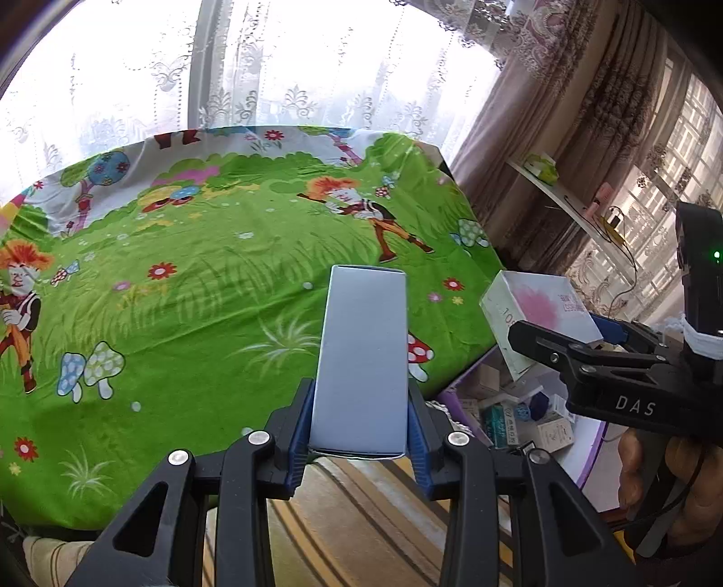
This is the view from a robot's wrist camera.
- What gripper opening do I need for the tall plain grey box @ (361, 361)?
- 3.5 cm
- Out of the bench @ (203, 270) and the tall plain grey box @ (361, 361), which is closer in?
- the tall plain grey box
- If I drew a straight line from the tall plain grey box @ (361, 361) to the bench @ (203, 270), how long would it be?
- 27.7 cm
